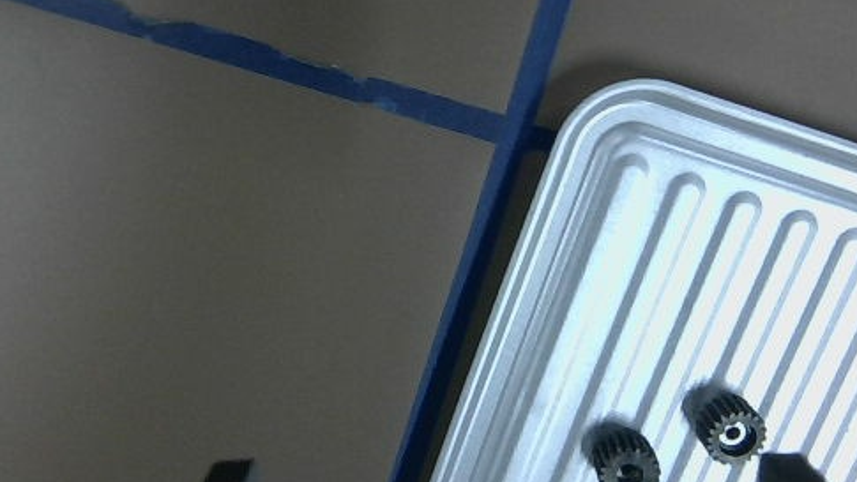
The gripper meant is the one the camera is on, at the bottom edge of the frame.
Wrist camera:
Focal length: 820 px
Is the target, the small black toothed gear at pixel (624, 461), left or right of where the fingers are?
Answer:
right
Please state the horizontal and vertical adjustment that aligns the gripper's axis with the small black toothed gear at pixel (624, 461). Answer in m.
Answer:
right 0.052, down 0.055
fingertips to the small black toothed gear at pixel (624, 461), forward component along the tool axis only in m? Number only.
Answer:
0.123
